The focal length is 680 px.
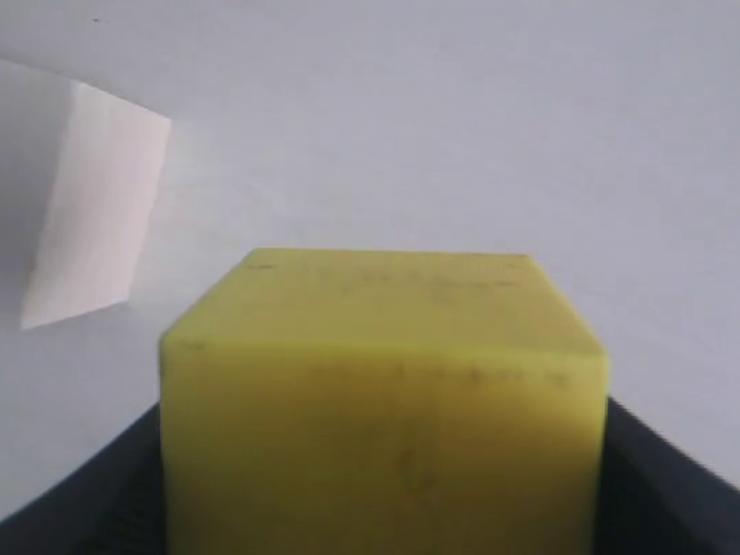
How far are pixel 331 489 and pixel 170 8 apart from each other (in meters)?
0.26

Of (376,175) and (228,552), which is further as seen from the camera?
(376,175)

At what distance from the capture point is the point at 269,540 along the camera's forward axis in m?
0.07

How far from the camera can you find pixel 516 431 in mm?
87

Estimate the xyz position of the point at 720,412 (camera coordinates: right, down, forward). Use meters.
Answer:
(0.142, 0.055, 0.281)

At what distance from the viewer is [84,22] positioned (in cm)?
29.2

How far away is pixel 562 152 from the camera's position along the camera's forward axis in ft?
0.91

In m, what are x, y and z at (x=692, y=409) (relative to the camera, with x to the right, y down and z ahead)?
(0.131, 0.054, 0.282)

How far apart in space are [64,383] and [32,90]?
14.3 cm

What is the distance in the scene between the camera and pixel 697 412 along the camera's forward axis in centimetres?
28.1

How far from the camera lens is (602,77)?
0.27 meters

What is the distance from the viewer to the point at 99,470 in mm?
87

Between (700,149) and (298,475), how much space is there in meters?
0.24

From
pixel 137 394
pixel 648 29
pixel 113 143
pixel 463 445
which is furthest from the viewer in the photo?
pixel 137 394

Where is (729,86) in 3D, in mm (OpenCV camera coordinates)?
(143, -77, 270)

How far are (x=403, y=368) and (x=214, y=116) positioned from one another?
0.758 ft

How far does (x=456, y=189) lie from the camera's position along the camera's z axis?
0.28m

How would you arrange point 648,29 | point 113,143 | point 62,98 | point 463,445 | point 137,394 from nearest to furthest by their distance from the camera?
point 463,445 < point 62,98 < point 113,143 < point 648,29 < point 137,394

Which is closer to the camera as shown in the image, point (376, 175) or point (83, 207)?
point (83, 207)

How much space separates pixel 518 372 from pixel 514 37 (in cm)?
22.4

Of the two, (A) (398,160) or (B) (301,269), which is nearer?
(B) (301,269)

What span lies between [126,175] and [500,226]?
0.492 feet

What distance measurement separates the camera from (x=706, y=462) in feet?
0.93
